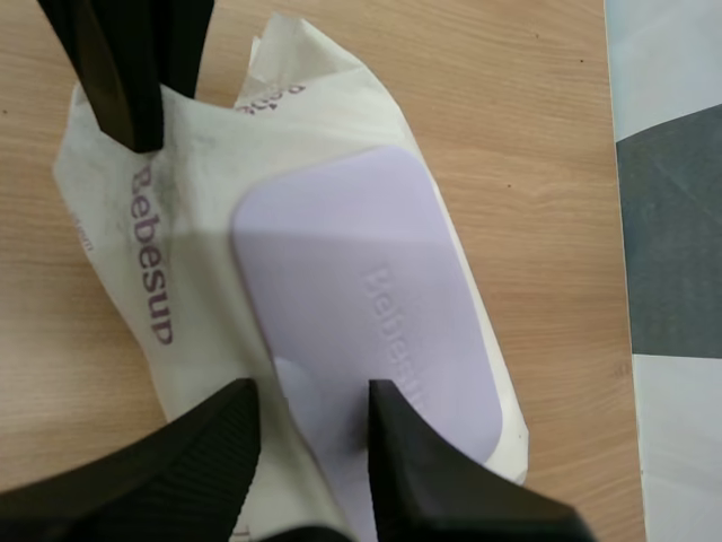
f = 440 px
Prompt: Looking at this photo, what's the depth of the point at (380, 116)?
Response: The depth is 5.5 inches.

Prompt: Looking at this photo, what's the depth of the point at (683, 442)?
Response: The depth is 10.7 inches.

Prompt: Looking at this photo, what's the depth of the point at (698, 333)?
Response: The depth is 10.6 inches.

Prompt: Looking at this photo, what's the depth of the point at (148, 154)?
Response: The depth is 4.6 inches.

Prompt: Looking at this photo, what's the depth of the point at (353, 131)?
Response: The depth is 5.2 inches.

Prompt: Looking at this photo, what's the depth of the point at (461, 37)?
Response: The depth is 10.3 inches.

